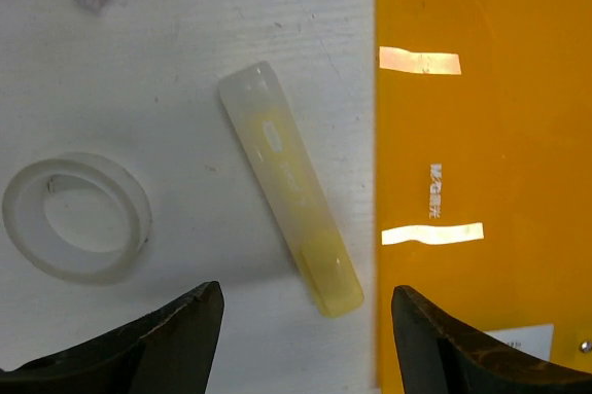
Query: Which way should the tape roll slide to get farther from the centre of the photo, left or right?
Result: Left
Query: If someone looks at a mirrored copy of this photo, which side, right or left, should they search for the tape roll?
Result: Right
